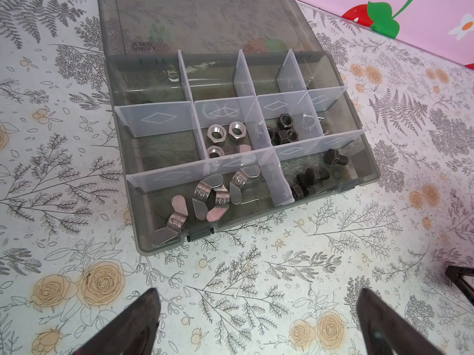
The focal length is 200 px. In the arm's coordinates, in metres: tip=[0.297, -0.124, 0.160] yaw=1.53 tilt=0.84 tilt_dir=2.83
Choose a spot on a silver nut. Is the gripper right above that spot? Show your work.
Silver nut: pixel (217, 132)
Spot straight below the gripper: (224, 272)
Error right in the image ≈ -0.019 m
Error up in the image ≈ 0.161 m
Image right, in the arm's axes = (cos(yaw), sin(yaw)) = (cos(1.53), sin(1.53)) = (0.041, 0.999)
Image up, in the arm's axes = (-sin(yaw), cos(yaw)) = (-0.999, 0.041)
Move = error right × image right + error up × image up = -0.019 × (0.041, 0.999) + 0.161 × (-0.999, 0.041) = (-0.162, -0.012) m
New position = tip + move = (0.297, -0.124) + (-0.162, -0.012) = (0.135, -0.136) m
Distance to move = √((-0.162)² + (-0.012)²) = 0.162 m
Lined up (within 0.02 m)? 0.162 ≥ 0.02, so no
